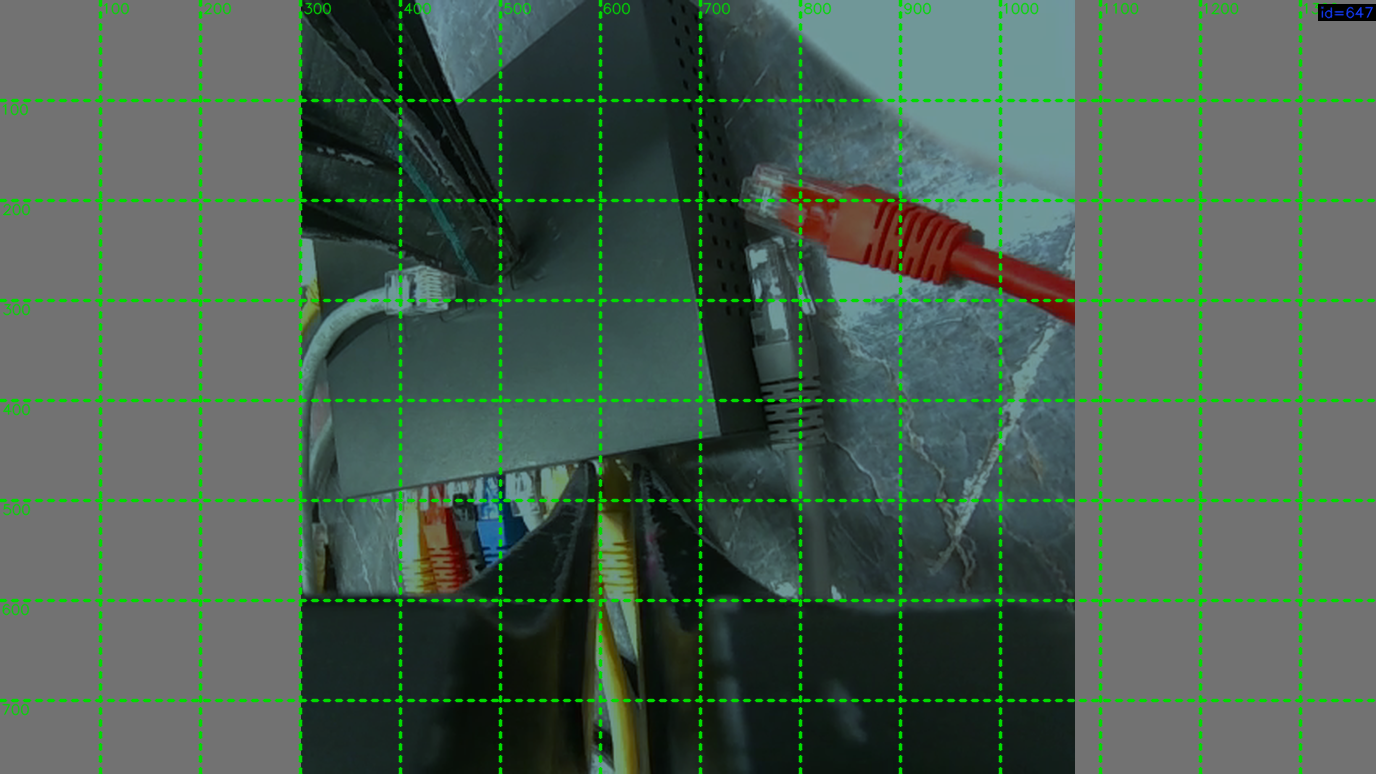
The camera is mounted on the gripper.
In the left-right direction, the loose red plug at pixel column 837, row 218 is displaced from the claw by 4 cm right.
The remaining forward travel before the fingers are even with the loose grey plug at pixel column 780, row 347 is 1 cm.
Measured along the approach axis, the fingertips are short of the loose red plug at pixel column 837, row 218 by 2 cm.
